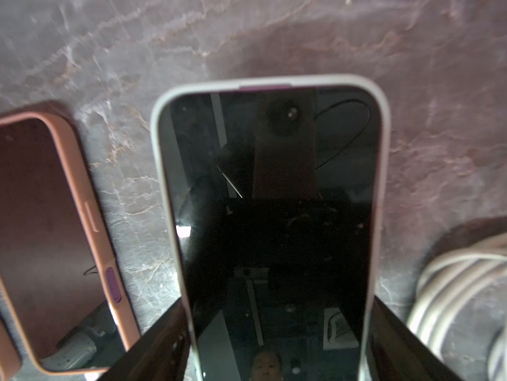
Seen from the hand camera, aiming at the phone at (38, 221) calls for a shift up.
